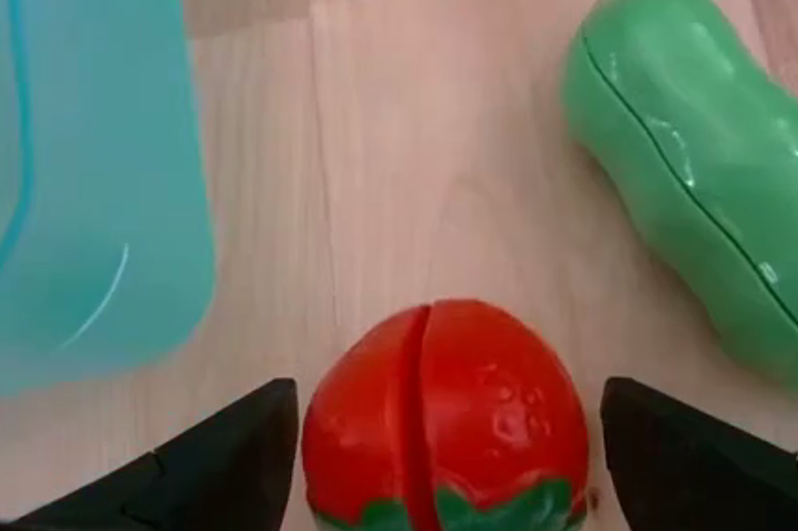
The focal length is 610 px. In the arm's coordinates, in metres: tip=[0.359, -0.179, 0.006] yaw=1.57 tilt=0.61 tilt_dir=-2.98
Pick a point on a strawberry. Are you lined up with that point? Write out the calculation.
Strawberry: at (447, 447)
Where the gripper would land if lowered vertically: (438, 411)
Offset right in the picture ≈ 0.002 m
Offset up in the picture ≈ -0.007 m
Picture right, in the arm's axes = (cos(yaw), sin(yaw)) = (cos(1.57), sin(1.57)) = (0.001, 1.000)
Picture up, in the arm's axes = (-sin(yaw), cos(yaw)) = (-1.000, 0.001)
Move = offset right × picture right + offset up × picture up = 0.002 × (0.001, 1.000) + (-0.007) × (-1.000, 0.001) = (0.007, 0.002) m
Goal = tip + move = (0.359, -0.179) + (0.007, 0.002) = (0.366, -0.177) m
Distance to move = √(0.007² + 0.002²) = 0.007 m
Lined up (within 0.02 m)? 0.007 < 0.02, so yes
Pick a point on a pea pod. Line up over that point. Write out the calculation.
Pea pod: at (752, 195)
Where the gripper would land if lowered vertically: (438, 411)
Offset right in the picture ≈ 0.048 m
Offset up in the picture ≈ 0.028 m
Picture right, in the arm's axes = (cos(yaw), sin(yaw)) = (cos(1.57), sin(1.57)) = (0.001, 1.000)
Picture up, in the arm's axes = (-sin(yaw), cos(yaw)) = (-1.000, 0.001)
Move = offset right × picture right + offset up × picture up = 0.048 × (0.001, 1.000) + 0.028 × (-1.000, 0.001) = (-0.028, 0.048) m
Goal = tip + move = (0.359, -0.179) + (-0.028, 0.048) = (0.331, -0.131) m
Distance to move = √((-0.028)² + 0.048²) = 0.056 m
Lined up already (within 0.02 m)? 0.056 ≥ 0.02, so no
